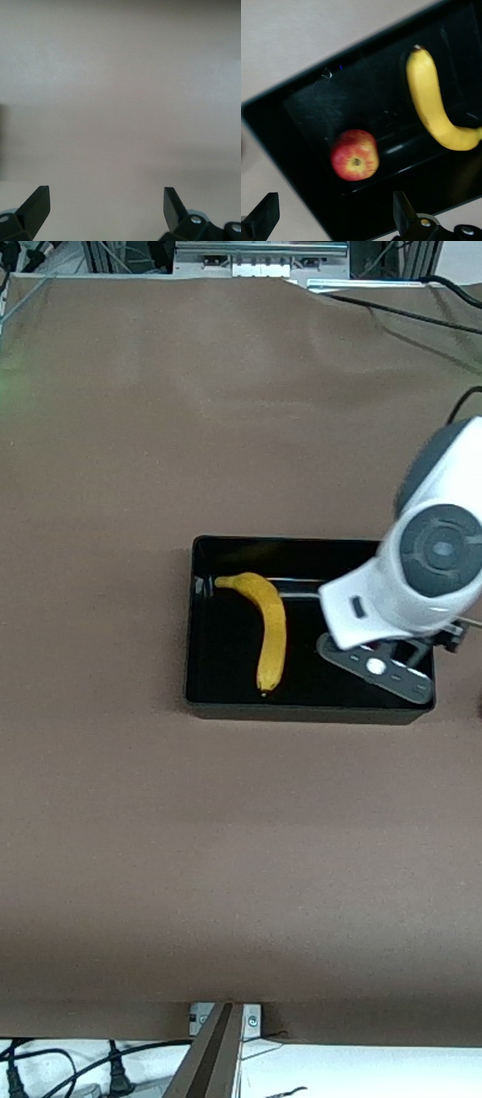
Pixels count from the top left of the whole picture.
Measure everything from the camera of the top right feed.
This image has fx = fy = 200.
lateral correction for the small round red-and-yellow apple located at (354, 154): right
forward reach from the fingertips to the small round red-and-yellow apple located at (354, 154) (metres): 0.101
